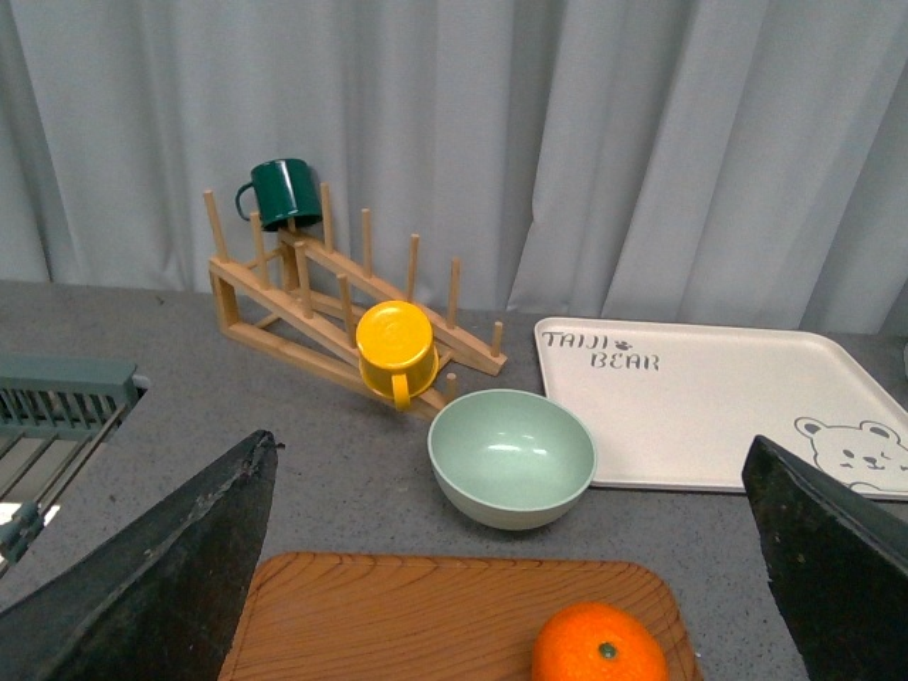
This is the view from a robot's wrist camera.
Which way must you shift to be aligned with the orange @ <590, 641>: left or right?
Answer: right
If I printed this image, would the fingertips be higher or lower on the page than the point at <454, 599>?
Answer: higher
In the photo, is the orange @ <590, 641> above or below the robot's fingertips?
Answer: below
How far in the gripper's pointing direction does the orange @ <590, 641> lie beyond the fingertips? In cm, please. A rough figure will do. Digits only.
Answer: 10
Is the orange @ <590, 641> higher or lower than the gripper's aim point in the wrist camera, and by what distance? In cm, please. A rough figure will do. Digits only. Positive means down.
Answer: 22
